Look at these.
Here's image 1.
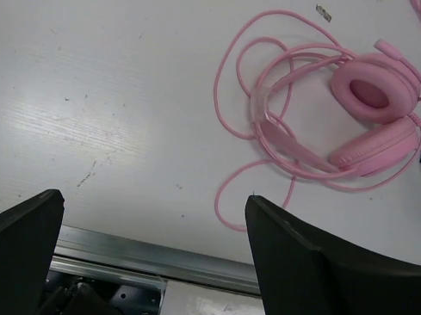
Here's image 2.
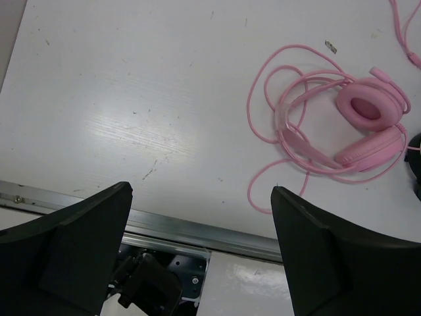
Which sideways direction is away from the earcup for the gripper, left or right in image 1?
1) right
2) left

2) left

